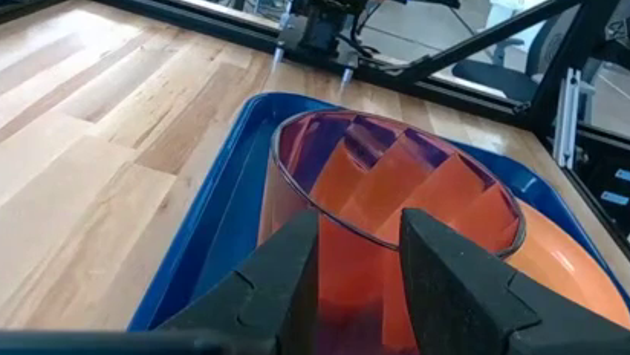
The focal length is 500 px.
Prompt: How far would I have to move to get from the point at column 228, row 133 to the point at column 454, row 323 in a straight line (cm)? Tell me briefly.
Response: ~44.5 cm

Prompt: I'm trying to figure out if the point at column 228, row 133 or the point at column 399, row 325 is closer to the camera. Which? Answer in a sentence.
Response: I'd say the point at column 399, row 325.

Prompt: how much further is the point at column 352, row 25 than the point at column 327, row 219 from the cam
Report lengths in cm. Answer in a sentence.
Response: That's about 61.0 cm.

